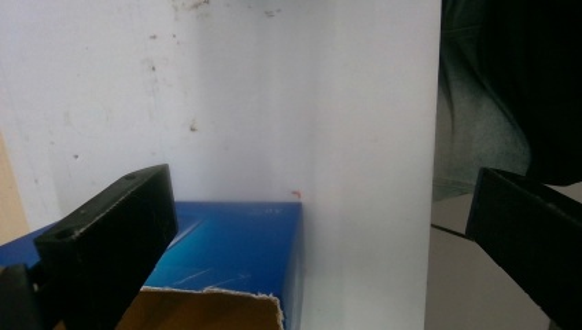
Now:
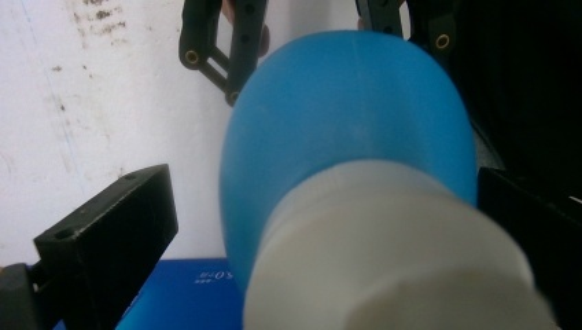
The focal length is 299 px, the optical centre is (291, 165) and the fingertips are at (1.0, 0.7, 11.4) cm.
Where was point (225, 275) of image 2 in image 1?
[273, 211]
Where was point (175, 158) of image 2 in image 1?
[237, 112]
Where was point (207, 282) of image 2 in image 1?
[259, 215]
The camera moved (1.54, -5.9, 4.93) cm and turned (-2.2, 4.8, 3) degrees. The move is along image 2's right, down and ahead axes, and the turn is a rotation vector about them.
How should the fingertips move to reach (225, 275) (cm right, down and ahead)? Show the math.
Same point in image 1: (273, 211)
Lens distortion: small
Corrected for the turn = (273, 211) rotated by (2.2, -4.8, -3) degrees = (250, 201)
Shift in y = 201 − 275 = -74 px
Pixels from centre = 201 − 165 = 36 px
Depth = (focal length × move down − pixels from centre × move ahead) / shift = (299 × (-5.9) − 36 × 4.93) / (-74) = (-1764.1 − 177.48) / (-74) = -1941.58 / (-74) = 26.2 cm
Right of the camera = (x − centre x) × depth / focal length = (225 − 291) × 26.2 / 299 = -5.8 cm
Down from the camera = (y − centre y) × depth / focal length = (275 − 165) × 26.2 / 299 = 9.6 cm
From the fingertips = (right, down, depth) − fingertips = (-5.8, 9.6, 26.2) − (1.0, 0.7, 11.4) = (-6.8, 8.9, 14.8) cm
Would closing now pinch that exact spot? no
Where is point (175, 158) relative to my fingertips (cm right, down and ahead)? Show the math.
Same point in image 1: (237, 112)
Lens distortion: small
Corrected for the turn = (237, 112) rotated by (2.2, -4.8, -3) degrees = (207, 103)
Shift in y = 103 − 158 = -55 px
Pixels from centre = 103 − 165 = -62 px
Depth = (focal length × move down − pixels from centre × move ahead) / shift = (299 × (-5.9) − (-62) × 4.93) / (-55) = (-1764.1 − (-305.66)) / (-55) = -1458.44 / (-55) = 26.5 cm
Right of the camera = (x − centre x) × depth / focal length = (175 − 291) × 26.5 / 299 = -10.3 cm
Down from the camera = (y − centre y) × depth / focal length = (158 − 165) × 26.5 / 299 = -0.6 cm
From the fingertips = (right, down, depth) − fingertips = (-10.3, -0.6, 26.5) − (1.0, 0.7, 11.4) = (-11.3, -1.3, 15.1) cm
Would closing now pinch that exact spot? no
